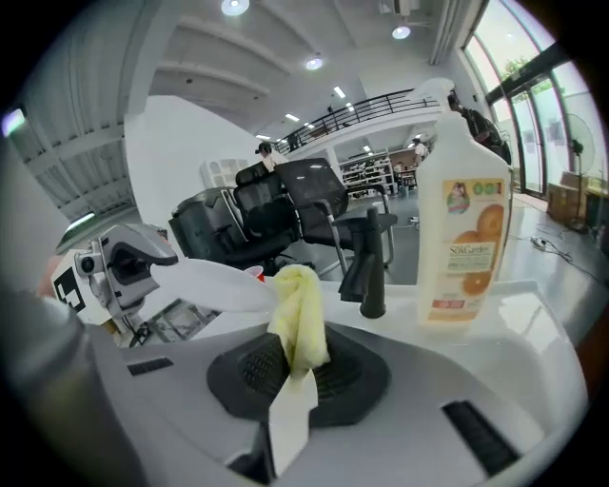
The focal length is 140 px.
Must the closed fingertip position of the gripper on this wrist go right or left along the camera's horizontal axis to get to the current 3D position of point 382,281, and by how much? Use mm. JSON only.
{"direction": "right", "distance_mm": 121}

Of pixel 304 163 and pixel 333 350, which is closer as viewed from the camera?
pixel 333 350

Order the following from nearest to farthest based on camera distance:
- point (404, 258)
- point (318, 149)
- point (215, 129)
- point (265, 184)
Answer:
point (404, 258) → point (265, 184) → point (215, 129) → point (318, 149)

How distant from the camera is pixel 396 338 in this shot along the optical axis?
169 millimetres

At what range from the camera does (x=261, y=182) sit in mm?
1286

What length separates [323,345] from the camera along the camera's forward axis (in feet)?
0.24

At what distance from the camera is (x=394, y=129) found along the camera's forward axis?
11.695 ft

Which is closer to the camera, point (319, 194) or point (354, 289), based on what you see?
point (354, 289)

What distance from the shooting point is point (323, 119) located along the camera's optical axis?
4338mm

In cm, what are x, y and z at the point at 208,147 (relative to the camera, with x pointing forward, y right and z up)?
(202.2, -176.5, 185.0)

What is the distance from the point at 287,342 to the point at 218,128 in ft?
12.17

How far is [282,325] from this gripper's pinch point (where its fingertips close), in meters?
0.03

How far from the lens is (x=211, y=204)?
112.9cm

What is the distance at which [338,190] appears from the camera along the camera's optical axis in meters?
1.05

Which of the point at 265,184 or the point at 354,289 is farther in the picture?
the point at 265,184

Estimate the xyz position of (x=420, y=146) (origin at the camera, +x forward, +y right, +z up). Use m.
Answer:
(2.587, 2.929, 2.606)

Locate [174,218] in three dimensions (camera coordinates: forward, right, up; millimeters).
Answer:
(1186, -1372, 317)

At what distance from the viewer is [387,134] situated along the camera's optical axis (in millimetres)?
3774

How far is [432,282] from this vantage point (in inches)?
5.30

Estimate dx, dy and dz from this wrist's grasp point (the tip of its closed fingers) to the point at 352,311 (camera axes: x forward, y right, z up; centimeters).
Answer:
(14.0, 9.6, -6.5)

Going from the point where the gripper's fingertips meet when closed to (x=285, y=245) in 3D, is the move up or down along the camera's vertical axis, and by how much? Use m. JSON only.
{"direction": "up", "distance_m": 0.069}

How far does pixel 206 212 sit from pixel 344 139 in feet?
17.34

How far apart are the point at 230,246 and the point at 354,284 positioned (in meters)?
1.24

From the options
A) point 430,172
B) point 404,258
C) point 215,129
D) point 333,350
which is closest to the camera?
point 333,350

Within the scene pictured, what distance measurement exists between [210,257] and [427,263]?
1456mm

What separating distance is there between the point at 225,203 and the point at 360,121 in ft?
18.30

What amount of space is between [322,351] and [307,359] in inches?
0.42
